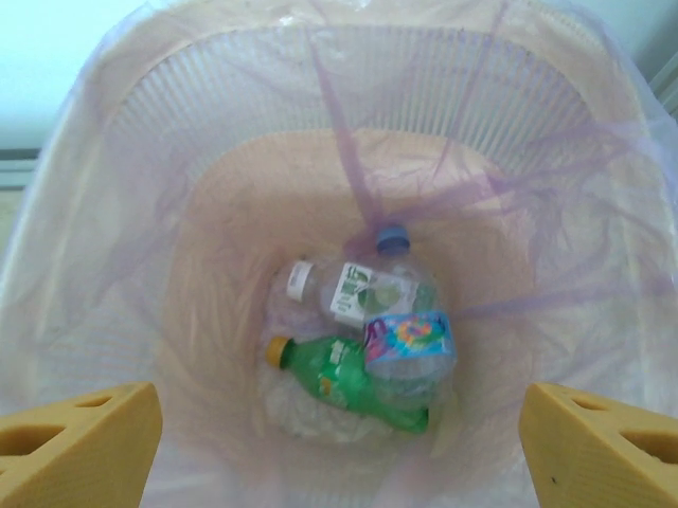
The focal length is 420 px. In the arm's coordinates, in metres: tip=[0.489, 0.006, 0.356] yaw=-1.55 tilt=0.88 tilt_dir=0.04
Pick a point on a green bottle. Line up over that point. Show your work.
Green bottle: at (355, 386)
Going straight down, the gripper lands at: (352, 424)
Gap right in the picture: about 0.004 m
Gap up in the picture: about 0.029 m
Picture right, in the arm's axes = (cos(yaw), sin(yaw)) = (cos(-1.55), sin(-1.55)) = (0.021, -1.000)
Picture up, in the arm's axes = (-sin(yaw), cos(yaw)) = (1.000, 0.021)
Move = gap right * picture right + gap up * picture up = 0.004 * (0.021, -1.000) + 0.029 * (1.000, 0.021) = (0.029, -0.003) m
Target = tip + move = (0.489, 0.006) + (0.029, -0.003) = (0.518, 0.003) m
Distance to move = sqrt(0.029^2 + (-0.003)^2) = 0.029 m
Lined up to begin with (within 0.02 m)? 0.029 >= 0.02, so no
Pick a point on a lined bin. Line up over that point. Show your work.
Lined bin: at (159, 160)
Going straight down, the gripper lands at: (352, 424)
Gap right in the picture: about -0.106 m
Gap up in the picture: about 0.135 m
Picture right, in the arm's axes = (cos(yaw), sin(yaw)) = (cos(-1.55), sin(-1.55)) = (0.021, -1.000)
Picture up, in the arm's axes = (-sin(yaw), cos(yaw)) = (1.000, 0.021)
Move = gap right * picture right + gap up * picture up = -0.106 * (0.021, -1.000) + 0.135 * (1.000, 0.021) = (0.133, 0.109) m
Target = tip + move = (0.489, 0.006) + (0.133, 0.109) = (0.622, 0.115) m
Distance to move = sqrt(0.133^2 + 0.109^2) = 0.172 m
Lined up to begin with (within 0.02 m)? 0.172 >= 0.02, so no
